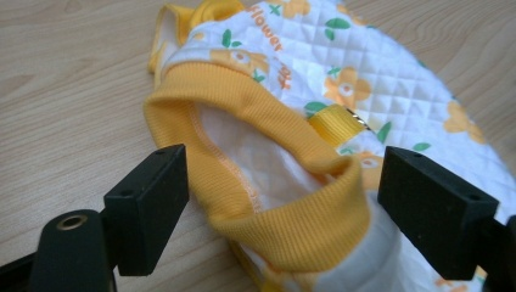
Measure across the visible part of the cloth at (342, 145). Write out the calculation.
True span ≈ 16.7 cm
Edges: (157, 145), (488, 145)
Span in pixels = 488 - 157 = 331 px
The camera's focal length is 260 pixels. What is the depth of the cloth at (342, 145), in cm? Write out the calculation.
Distance from the camera = focal length × true span / span in pixels = 260 × 16.7 / 331 = 13.1 cm
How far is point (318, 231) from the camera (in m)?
0.084
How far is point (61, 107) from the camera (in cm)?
15.2
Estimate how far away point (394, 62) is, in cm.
15.4
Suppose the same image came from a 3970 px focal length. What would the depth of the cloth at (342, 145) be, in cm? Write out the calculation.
Distance from the camera = focal length × true span / span in pixels = 3970 × 16.7 / 331 = 200.3 cm
